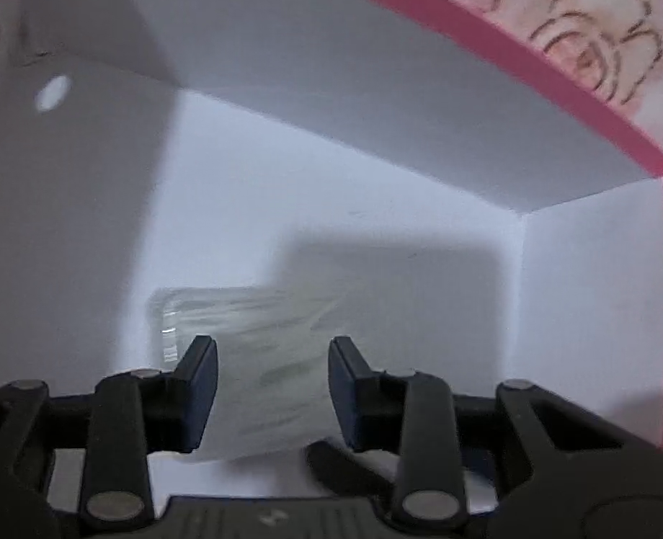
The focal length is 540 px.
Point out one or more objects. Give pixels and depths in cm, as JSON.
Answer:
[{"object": "pink box", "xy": [336, 18], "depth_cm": 15.6}]

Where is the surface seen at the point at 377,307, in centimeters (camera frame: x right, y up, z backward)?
(2.1, -1.7, -24.6)

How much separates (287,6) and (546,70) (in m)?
0.091

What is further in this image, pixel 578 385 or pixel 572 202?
pixel 572 202

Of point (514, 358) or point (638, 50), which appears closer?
point (638, 50)

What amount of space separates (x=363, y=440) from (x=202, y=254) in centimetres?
12.0

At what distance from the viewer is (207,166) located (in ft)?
0.698

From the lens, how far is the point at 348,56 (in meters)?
0.176

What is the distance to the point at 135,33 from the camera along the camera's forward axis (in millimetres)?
171

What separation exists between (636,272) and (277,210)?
17.3 cm

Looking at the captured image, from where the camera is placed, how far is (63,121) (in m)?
0.183

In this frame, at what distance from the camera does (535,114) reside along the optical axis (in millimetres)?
195

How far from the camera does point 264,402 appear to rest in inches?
8.29

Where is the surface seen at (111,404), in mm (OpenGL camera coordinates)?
(-38, -24, -87)

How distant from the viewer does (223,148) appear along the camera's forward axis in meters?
0.217

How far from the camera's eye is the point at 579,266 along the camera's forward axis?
0.264m

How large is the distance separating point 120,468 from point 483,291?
24.2cm

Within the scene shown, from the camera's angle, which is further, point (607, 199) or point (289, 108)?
point (607, 199)
